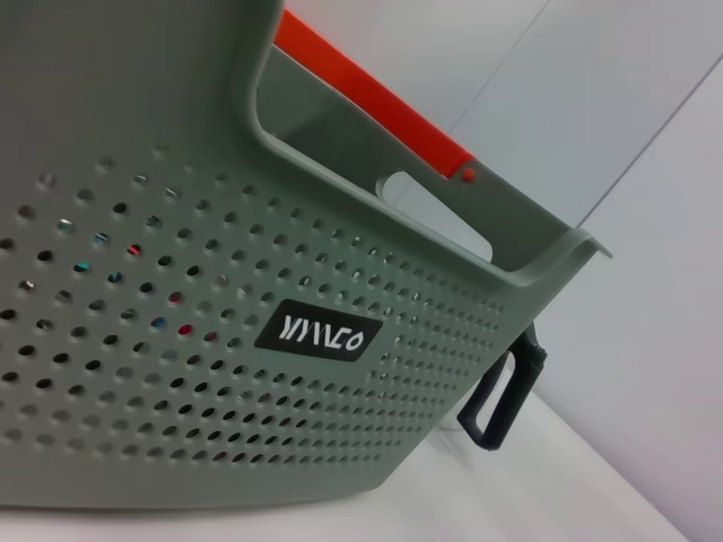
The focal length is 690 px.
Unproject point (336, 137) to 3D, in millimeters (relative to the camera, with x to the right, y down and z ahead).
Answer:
(-13, -102, 505)

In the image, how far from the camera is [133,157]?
0.571 feet

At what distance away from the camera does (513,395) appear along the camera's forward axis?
0.533 meters

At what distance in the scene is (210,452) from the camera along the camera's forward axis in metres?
0.263

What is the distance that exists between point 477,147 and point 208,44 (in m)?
0.539

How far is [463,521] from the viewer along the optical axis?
458 mm

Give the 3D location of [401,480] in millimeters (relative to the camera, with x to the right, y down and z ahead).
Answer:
(31, 133, 448)

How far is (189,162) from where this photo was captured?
182 millimetres

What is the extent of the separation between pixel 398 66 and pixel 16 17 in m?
0.433

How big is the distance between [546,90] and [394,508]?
18.01 inches

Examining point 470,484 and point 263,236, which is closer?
point 263,236

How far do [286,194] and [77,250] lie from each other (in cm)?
6.0

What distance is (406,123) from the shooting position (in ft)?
1.600

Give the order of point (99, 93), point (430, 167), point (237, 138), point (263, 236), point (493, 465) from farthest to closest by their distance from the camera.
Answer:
1. point (493, 465)
2. point (430, 167)
3. point (263, 236)
4. point (237, 138)
5. point (99, 93)

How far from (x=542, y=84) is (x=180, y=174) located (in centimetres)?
56.9

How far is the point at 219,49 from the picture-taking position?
167mm

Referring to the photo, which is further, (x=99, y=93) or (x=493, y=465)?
(x=493, y=465)

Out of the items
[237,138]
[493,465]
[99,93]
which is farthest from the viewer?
[493,465]

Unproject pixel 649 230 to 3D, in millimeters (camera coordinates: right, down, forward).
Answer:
(380, -58, 895)

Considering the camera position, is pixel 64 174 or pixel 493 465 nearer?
pixel 64 174

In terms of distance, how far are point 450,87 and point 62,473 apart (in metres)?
0.471

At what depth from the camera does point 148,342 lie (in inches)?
8.41

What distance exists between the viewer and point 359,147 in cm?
50.0
